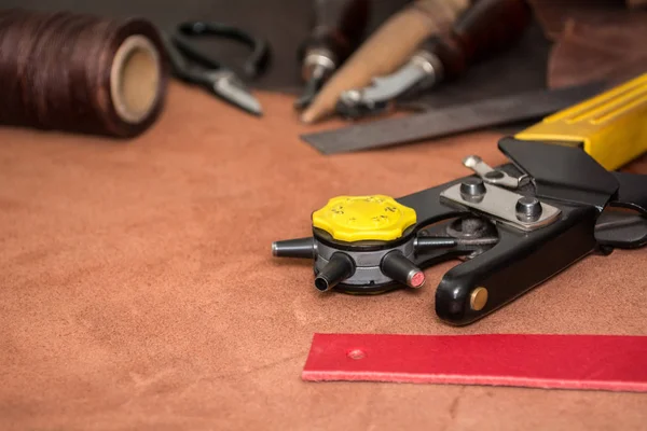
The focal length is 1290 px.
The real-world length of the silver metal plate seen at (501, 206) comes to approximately 3.3 cm.
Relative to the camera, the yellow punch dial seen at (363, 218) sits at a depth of 35.8 cm.
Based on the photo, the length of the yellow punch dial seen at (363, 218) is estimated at 2.9 cm.
